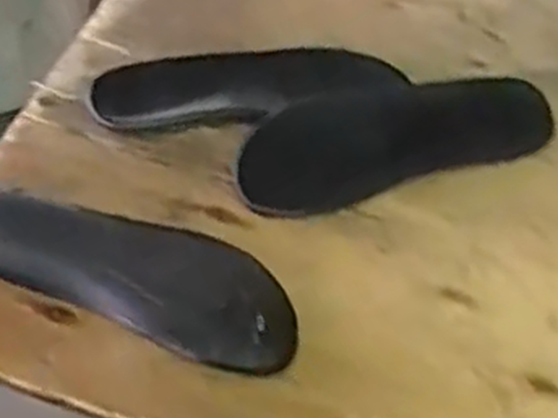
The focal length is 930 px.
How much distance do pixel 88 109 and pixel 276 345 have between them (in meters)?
0.270

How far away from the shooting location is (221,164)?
0.734 m

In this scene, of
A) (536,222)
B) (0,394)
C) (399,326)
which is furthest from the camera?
(536,222)

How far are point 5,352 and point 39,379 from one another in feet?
0.104

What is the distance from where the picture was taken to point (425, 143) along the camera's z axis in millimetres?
755

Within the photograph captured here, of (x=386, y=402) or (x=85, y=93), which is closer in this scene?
(x=386, y=402)

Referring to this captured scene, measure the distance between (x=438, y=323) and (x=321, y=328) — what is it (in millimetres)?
86

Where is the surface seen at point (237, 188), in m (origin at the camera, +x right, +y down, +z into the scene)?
(-0.033, -0.016, 0.723)

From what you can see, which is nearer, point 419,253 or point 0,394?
point 0,394

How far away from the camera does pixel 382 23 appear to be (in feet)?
2.894

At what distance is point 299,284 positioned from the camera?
2.206 feet

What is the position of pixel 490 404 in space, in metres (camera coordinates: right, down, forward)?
(0.140, 0.130, 0.634)

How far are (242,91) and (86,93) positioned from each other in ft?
0.440

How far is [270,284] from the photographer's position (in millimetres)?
651

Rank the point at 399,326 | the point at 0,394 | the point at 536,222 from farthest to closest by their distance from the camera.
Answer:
the point at 536,222 > the point at 399,326 > the point at 0,394

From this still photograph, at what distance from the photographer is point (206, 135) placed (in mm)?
757

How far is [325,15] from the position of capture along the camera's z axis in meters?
0.876

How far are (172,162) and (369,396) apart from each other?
0.822 ft

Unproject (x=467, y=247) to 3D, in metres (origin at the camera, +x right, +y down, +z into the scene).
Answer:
(0.142, 0.029, 0.716)

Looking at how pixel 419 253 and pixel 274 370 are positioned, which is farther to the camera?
pixel 419 253

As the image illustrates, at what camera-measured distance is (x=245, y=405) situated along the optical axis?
61.0 cm

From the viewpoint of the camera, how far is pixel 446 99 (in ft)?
2.502

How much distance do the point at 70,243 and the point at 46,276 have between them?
2.8 cm
